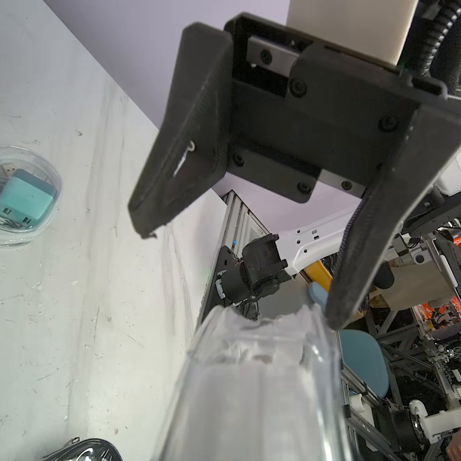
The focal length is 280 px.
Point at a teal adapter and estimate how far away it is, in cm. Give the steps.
Location: (24, 201)
Endpoints: (12, 221), (38, 178)
Apparent size = √((38 − 12)² + (221 − 178)²) = 50 px
Actual size ≈ 5.5 cm
Distance from the camera = focal length × actual size ÷ apparent size = 280 × 5.5 ÷ 50 = 30.8 cm
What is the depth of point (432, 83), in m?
0.110
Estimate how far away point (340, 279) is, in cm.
9.4
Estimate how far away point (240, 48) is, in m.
0.129
